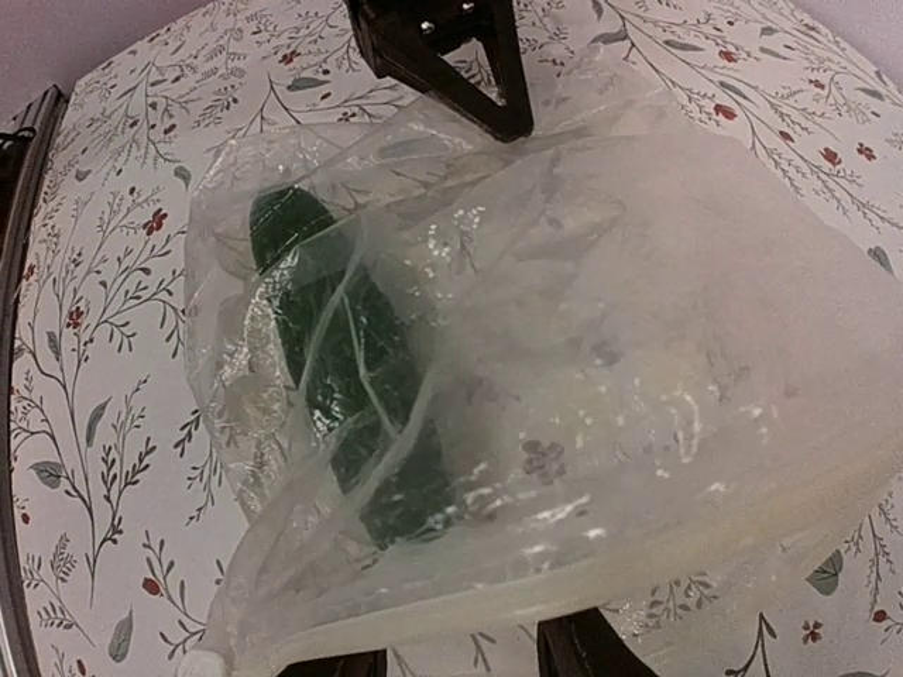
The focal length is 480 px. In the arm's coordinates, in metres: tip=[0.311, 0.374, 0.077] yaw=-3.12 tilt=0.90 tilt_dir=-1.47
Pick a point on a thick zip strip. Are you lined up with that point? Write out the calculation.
Thick zip strip: pixel (565, 587)
Where the gripper would land if lowered straight down: (480, 571)
Offset right in the picture ≈ 0.021 m
Offset up in the picture ≈ 0.000 m
Picture right, in the arm's axes = (cos(yaw), sin(yaw)) = (cos(-3.12), sin(-3.12)) = (-1.000, -0.022)
Picture up, in the arm's axes = (-sin(yaw), cos(yaw)) = (0.022, -1.000)
Move = offset right · picture right + offset up · picture up = 0.021 · (-1.000, -0.022) + 0.000 · (0.022, -1.000) = (-0.021, 0.000) m
Goal = tip + move = (0.311, 0.374) + (-0.021, 0.000) = (0.290, 0.374) m
Distance to move = √((-0.021)² + 0.000²) = 0.021 m
Lined up (within 0.02 m)? 0.021 ≥ 0.02, so no
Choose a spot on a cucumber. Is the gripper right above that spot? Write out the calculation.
Cucumber: pixel (344, 367)
Where the gripper would land if lowered straight down: (480, 571)
Offset right in the picture ≈ -0.048 m
Offset up in the picture ≈ 0.076 m
Picture right, in the arm's axes = (cos(yaw), sin(yaw)) = (cos(-3.12), sin(-3.12)) = (-1.000, -0.022)
Picture up, in the arm's axes = (-sin(yaw), cos(yaw)) = (0.022, -1.000)
Move = offset right · picture right + offset up · picture up = -0.048 · (-1.000, -0.022) + 0.076 · (0.022, -1.000) = (0.050, -0.075) m
Goal = tip + move = (0.311, 0.374) + (0.050, -0.075) = (0.361, 0.299) m
Distance to move = √(0.050² + (-0.075)²) = 0.090 m
Lined up (within 0.02 m)? 0.090 ≥ 0.02, so no
